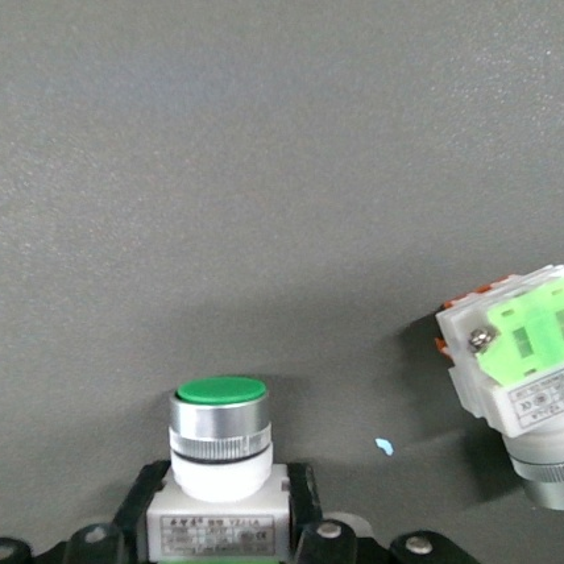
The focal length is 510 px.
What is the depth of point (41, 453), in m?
0.157
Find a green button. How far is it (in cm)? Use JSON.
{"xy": [224, 389], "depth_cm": 14.2}
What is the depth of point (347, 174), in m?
0.151
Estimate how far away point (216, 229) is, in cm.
15.2
